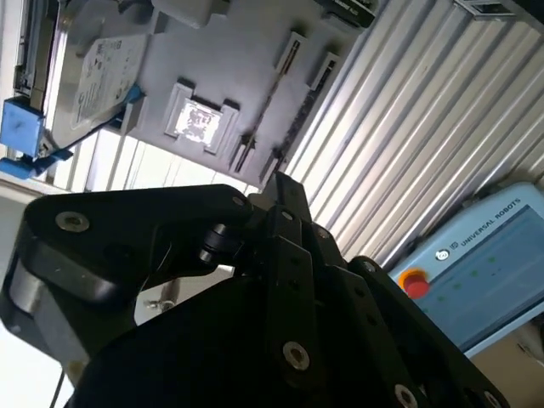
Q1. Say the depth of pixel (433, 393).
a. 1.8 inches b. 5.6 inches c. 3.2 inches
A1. c

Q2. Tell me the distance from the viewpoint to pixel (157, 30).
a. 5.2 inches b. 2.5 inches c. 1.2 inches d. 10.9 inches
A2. d

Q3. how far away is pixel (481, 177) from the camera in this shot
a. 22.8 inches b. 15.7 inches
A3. b

